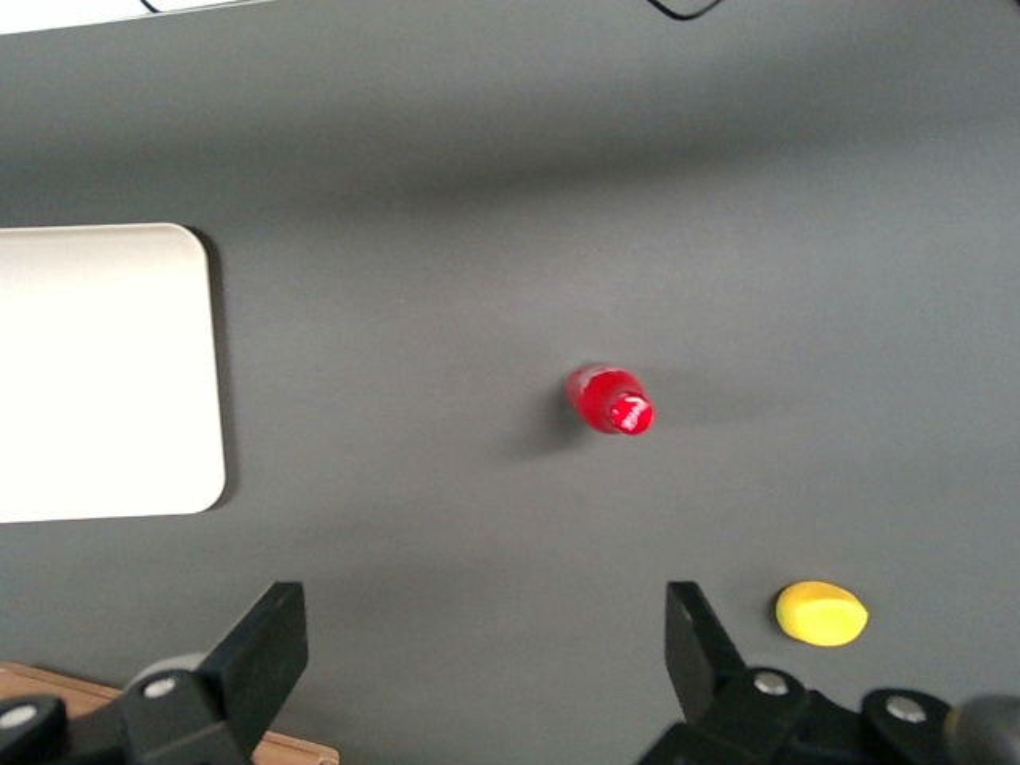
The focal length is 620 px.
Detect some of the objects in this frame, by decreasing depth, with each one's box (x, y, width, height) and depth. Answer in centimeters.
- yellow lemon: [776, 582, 93, 65]; 58.0 cm
- white tray: [0, 223, 225, 300]; 57.2 cm
- red bottle: [566, 365, 89, 70]; 42.3 cm

